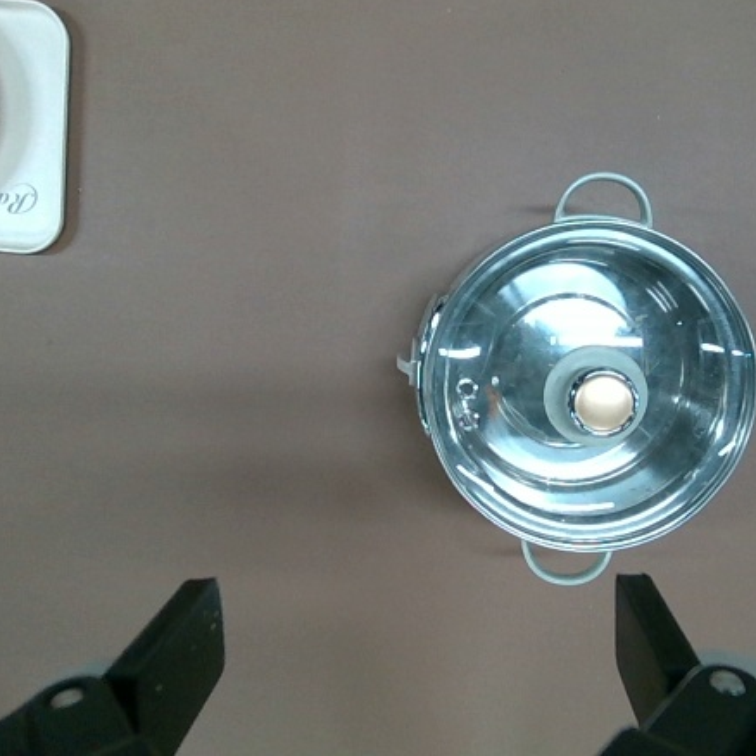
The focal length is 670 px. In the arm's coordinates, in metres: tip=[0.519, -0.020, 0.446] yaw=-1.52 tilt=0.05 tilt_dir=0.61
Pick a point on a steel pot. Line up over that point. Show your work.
Steel pot: at (584, 368)
Where the gripper would land: (457, 395)
Error right in the image ≈ 0.085 m
Error up in the image ≈ 0.023 m
Image right, in the arm's axes = (cos(yaw), sin(yaw)) = (cos(-1.52), sin(-1.52)) = (0.051, -0.999)
Image up, in the arm's axes = (-sin(yaw), cos(yaw)) = (0.999, 0.051)
Move = error right · image right + error up · image up = 0.085 · (0.051, -0.999) + 0.023 · (0.999, 0.051) = (0.027, -0.084) m
Target = tip + move = (0.519, -0.020) + (0.027, -0.084) = (0.546, -0.104) m
Distance to move = √(0.027² + (-0.084)²) = 0.088 m
Lined up before the move (within 0.02 m)? 0.088 ≥ 0.02, so no
